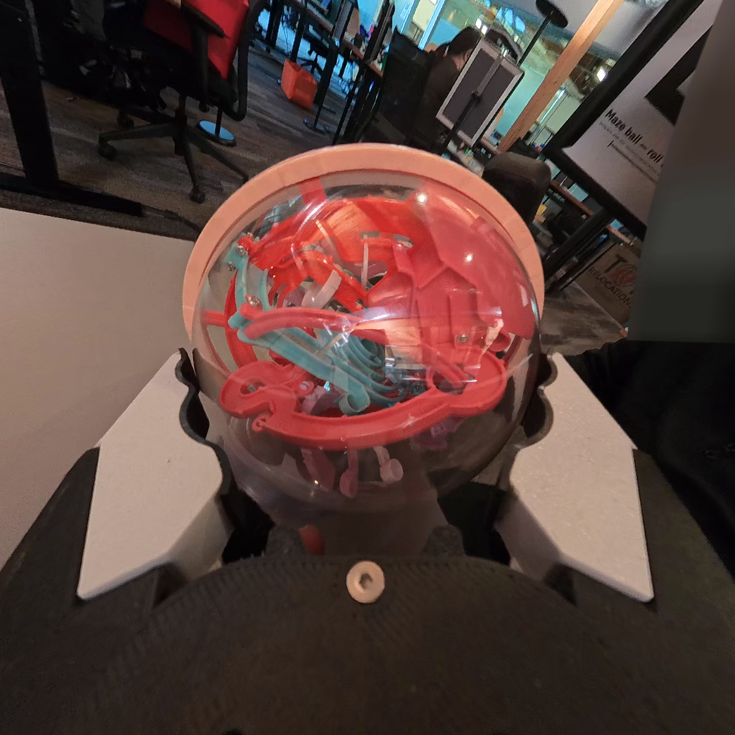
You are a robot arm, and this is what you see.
If I drew a straight line from the spot at (222, 43) to the spot at (151, 320), how long would it be, in centimetres? A rough figure will do.
approx 159 centimeters

From the camera, how far is the spot at (351, 17), in centimetres? A rough figure will do.
It's 297 centimeters away.

What distance separates the spot at (85, 147) from the camera, in centimetres? A rough figure will do.
The depth is 139 centimeters.

Which one is more in the foreground, the spot at (515, 395) or the spot at (639, 93)?
The spot at (515, 395), by the look of it.

